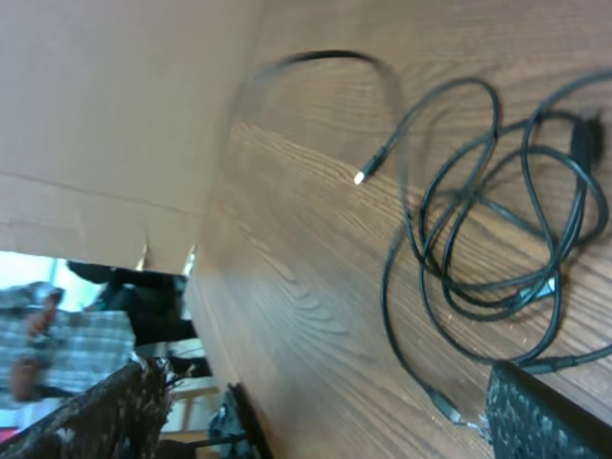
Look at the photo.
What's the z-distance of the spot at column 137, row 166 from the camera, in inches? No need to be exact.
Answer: approx. 35 in
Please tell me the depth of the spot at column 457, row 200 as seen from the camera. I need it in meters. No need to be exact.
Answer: approx. 0.34 m
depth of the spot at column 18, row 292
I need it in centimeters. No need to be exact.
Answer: approx. 189 cm
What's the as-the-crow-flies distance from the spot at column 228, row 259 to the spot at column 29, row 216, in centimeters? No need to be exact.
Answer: approx. 40 cm
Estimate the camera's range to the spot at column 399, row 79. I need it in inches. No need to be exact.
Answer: approx. 17 in
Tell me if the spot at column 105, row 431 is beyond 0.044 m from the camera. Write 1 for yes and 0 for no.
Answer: 1
